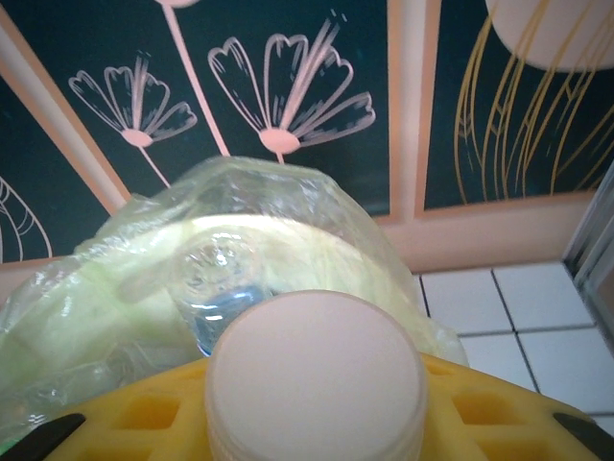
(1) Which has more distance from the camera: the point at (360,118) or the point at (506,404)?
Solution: The point at (360,118).
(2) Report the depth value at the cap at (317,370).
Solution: 6.5 centimeters.
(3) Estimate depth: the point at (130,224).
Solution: 24.5 centimeters.
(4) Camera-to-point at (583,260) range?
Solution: 51.0 centimeters.
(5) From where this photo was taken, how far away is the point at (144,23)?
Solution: 31.3 centimeters.
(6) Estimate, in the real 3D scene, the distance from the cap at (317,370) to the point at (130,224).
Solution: 21.6 centimeters.
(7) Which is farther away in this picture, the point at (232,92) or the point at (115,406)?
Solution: The point at (232,92).
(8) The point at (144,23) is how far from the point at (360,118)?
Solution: 21.0 centimeters.
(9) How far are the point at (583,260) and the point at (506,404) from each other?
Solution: 55.8 centimeters.
